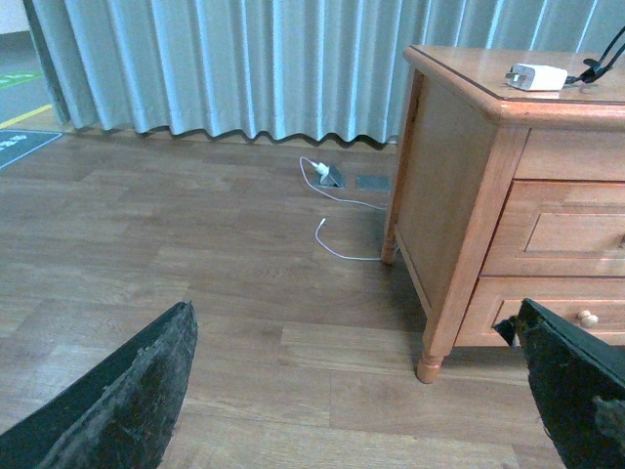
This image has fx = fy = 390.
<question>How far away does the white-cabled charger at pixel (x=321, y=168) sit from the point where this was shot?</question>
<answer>About 142.2 centimeters.</answer>
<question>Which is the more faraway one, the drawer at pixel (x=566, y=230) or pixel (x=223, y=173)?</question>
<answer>Pixel (x=223, y=173).</answer>
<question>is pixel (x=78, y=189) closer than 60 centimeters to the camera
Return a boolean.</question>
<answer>False</answer>
